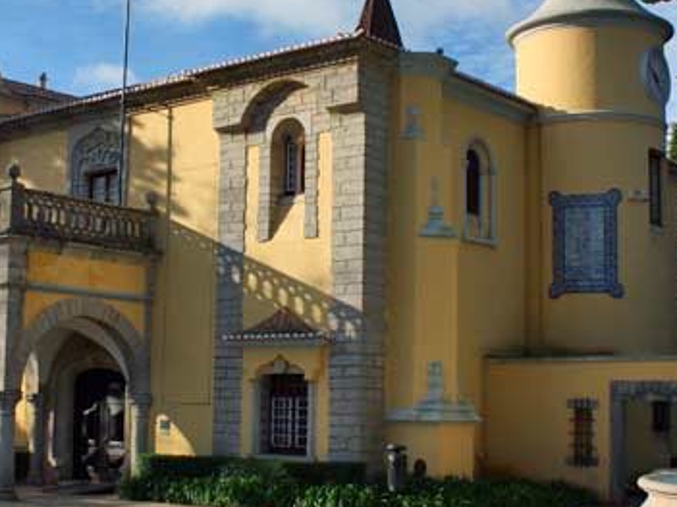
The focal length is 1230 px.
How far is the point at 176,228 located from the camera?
2295cm

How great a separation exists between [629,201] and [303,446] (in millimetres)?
7871

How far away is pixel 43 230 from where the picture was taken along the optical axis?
68.2 ft

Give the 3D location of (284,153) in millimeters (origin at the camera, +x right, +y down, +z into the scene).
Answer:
(-969, -1795, 21913)

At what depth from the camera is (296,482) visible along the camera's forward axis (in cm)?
1926

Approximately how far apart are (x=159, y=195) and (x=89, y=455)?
5408 mm

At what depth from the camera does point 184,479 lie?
20.5 metres

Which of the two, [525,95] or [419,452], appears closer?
[419,452]

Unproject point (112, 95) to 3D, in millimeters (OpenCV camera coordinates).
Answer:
(-4460, -3127, 23977)

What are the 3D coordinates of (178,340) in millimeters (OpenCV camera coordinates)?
(-2945, 1598, 22442)

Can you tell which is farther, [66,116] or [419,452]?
[66,116]

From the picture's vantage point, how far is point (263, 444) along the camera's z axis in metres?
21.1

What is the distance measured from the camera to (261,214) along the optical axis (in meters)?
21.7

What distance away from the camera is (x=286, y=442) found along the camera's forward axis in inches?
829

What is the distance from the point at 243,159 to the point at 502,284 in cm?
528

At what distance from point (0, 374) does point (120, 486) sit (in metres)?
3.00

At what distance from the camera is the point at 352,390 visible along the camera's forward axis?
1995 cm

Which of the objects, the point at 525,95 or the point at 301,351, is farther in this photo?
the point at 525,95

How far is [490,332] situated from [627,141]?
472 cm

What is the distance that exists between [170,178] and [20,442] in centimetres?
642

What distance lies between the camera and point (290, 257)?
21.2m
